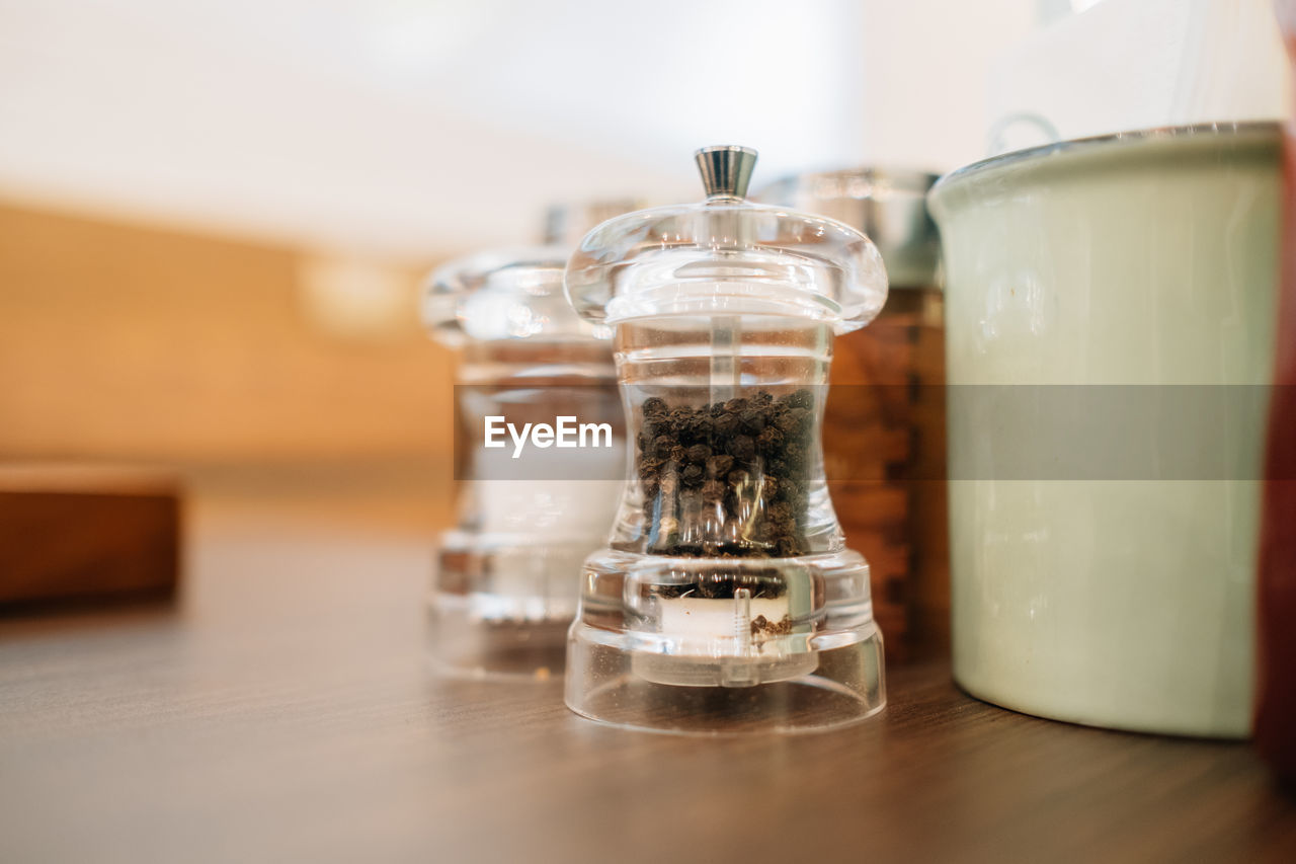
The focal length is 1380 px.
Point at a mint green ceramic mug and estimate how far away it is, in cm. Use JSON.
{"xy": [1111, 424], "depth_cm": 24.0}
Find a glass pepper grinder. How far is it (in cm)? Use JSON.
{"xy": [726, 469], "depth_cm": 25.2}
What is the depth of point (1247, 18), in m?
0.252
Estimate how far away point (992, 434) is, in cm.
26.0
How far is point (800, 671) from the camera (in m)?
0.252
